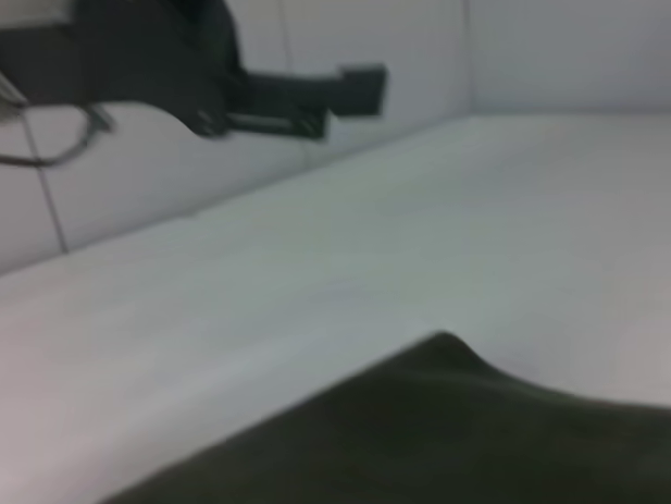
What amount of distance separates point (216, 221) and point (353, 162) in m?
0.28

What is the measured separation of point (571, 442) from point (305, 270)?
0.33 metres

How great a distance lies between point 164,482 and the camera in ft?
1.09

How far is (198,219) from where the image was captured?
33.56 inches

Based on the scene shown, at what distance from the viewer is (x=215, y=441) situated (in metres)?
0.37

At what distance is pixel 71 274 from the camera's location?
715mm

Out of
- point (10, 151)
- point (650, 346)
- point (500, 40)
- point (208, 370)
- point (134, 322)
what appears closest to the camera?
point (650, 346)

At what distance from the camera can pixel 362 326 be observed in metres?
0.48

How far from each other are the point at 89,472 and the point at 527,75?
3.185 feet

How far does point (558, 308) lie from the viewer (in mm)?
451

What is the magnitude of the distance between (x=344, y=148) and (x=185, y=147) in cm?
27.9

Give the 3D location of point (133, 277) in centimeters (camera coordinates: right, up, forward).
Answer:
(-20.5, -2.5, 67.1)

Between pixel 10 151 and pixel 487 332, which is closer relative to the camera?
pixel 487 332

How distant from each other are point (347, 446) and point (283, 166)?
703 millimetres

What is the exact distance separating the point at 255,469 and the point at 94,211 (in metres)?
0.58

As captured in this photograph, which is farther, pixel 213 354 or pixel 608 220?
pixel 608 220

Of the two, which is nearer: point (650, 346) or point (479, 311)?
point (650, 346)

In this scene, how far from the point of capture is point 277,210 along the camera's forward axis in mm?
828

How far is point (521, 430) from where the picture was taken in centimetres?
32.3

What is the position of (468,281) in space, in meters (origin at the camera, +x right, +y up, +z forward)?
(0.105, -0.023, 0.521)

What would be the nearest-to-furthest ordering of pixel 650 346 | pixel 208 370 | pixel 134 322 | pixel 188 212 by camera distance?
pixel 650 346
pixel 208 370
pixel 134 322
pixel 188 212

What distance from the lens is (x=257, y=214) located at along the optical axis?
827mm

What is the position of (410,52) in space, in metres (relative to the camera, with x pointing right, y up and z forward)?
(0.125, 0.333, 1.108)
